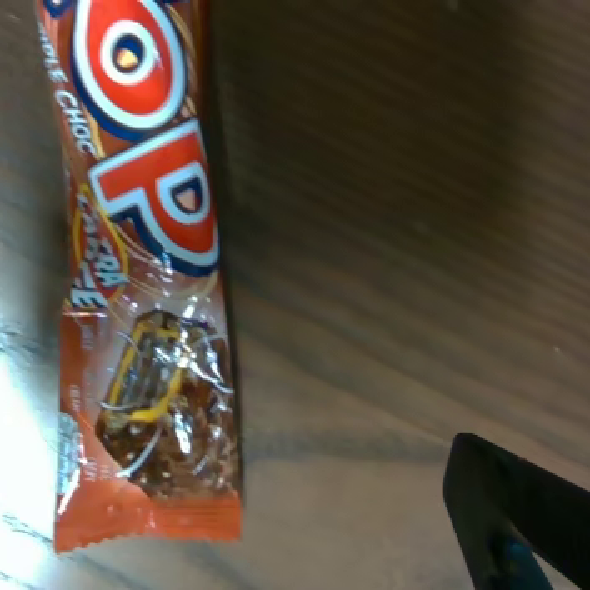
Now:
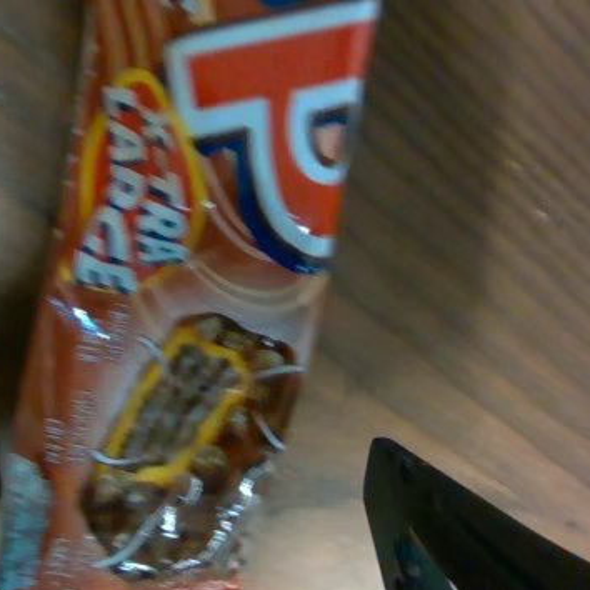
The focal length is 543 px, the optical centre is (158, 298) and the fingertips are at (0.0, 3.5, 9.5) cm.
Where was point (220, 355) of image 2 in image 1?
[168, 335]
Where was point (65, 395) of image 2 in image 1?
[79, 370]
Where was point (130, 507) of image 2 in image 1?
[132, 436]
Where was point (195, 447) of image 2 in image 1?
[169, 396]
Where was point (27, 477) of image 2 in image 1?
[67, 423]
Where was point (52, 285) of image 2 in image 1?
[62, 309]
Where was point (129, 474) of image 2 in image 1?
[126, 415]
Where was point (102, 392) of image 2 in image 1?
[100, 366]
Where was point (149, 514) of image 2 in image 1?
[146, 441]
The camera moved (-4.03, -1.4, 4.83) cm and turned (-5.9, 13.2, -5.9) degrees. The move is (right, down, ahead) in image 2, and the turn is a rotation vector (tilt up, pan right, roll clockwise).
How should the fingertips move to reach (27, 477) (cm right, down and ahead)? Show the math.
In image 1: (67, 423)
Lens distortion: small
Without the rotation = (67, 423) rotated by (5.9, -13.2, 5.9) degrees = (-77, 355)
Disparity in y = 355 - 477 = -122 px
Pixels from centre = 355 - 298 = 57 px
Depth = (focal length × move down - pixels from centre × move ahead) / disparity = (543 × (-1.4) - 57 × 4.83) / (-122) = (-760.2 - 275.31) / (-122) = -1035.51 / (-122) = 8.5 cm
Right of the camera = (x - centre x) × depth / focal length = (27 - 158) × 8.5 / 543 = -2.1 cm
Down from the camera = (y - centre y) × depth / focal length = (477 - 298) × 8.5 / 543 = 2.8 cm
From the fingertips = (right, down, depth) - fingertips = (-2.1, 2.8, 8.5) - (0.0, 3.5, 9.5) = (-2.1, -0.7, -1.0) cm
Would the fingertips close on that exact spot? maybe
